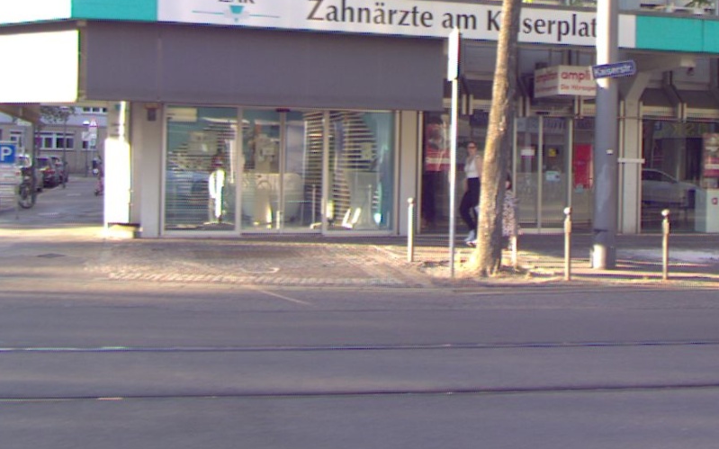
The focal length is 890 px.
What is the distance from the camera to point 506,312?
8.46m

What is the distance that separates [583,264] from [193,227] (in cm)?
680

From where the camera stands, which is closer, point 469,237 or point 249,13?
point 249,13

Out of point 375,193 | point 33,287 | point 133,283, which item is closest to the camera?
point 33,287

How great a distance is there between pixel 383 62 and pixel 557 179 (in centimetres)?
765

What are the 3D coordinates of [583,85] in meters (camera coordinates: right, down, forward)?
(4.04, -2.40, 15.82)

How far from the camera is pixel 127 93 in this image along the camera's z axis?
15.1m

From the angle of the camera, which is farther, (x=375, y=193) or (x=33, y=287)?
(x=375, y=193)

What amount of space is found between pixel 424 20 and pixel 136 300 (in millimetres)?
7307

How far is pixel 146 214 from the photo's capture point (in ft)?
50.5

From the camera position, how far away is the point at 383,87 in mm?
14234

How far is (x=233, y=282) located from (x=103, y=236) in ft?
14.6

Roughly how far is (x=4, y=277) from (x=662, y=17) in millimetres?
11265

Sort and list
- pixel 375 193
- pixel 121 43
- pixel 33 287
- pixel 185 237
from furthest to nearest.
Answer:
pixel 375 193
pixel 185 237
pixel 121 43
pixel 33 287

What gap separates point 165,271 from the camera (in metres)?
11.2

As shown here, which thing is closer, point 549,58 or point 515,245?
point 515,245

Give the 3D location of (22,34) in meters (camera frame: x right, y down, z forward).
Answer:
(-5.21, -2.82, 13.54)

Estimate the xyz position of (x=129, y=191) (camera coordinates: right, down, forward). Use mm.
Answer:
(-3965, -565, 15271)

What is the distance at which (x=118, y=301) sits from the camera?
8.73 meters

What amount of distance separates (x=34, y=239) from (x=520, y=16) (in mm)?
8446

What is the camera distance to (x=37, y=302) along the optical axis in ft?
28.3

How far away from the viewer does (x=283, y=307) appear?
8612 millimetres

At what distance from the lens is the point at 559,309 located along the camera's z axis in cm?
882
